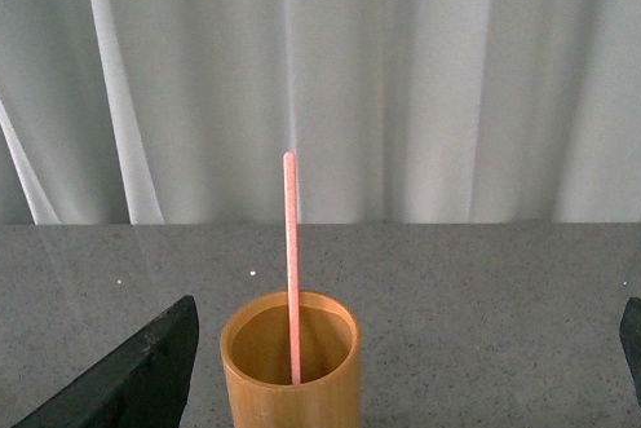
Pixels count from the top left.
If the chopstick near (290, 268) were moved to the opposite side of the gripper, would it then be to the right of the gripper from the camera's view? yes
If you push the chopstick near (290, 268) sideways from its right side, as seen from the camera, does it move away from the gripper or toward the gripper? away from the gripper
